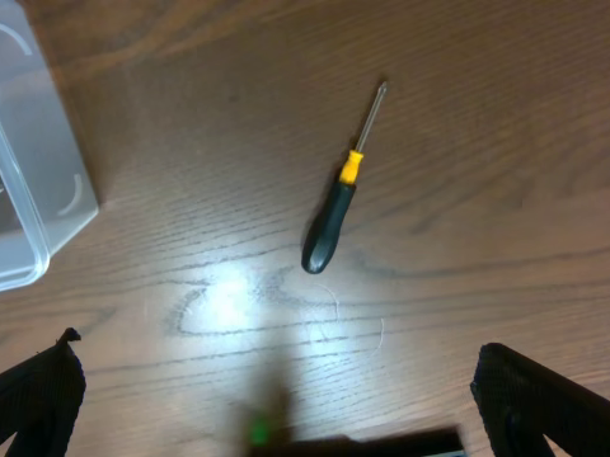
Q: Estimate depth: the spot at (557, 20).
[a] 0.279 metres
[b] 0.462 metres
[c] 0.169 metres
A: a
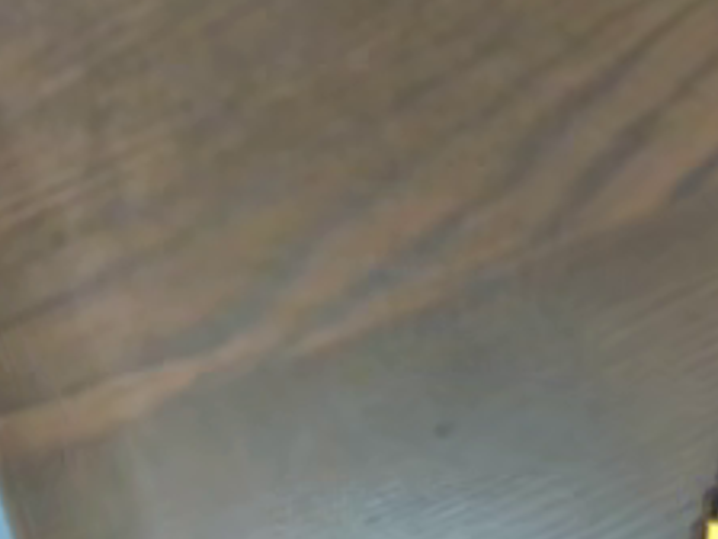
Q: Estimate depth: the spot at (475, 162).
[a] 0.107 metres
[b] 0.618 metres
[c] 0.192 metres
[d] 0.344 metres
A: d
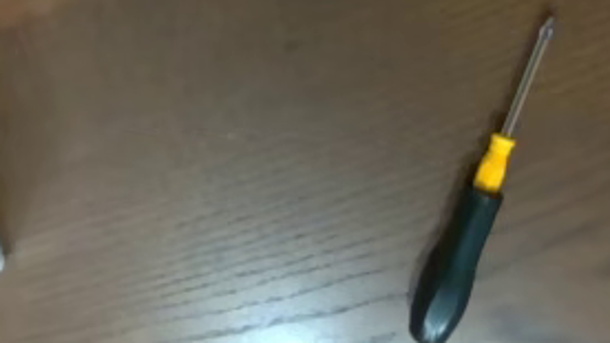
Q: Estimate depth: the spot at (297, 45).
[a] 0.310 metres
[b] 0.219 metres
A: a
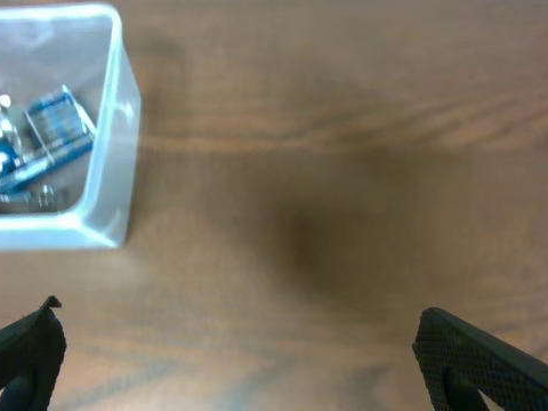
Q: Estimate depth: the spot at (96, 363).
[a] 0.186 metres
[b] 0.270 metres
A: b
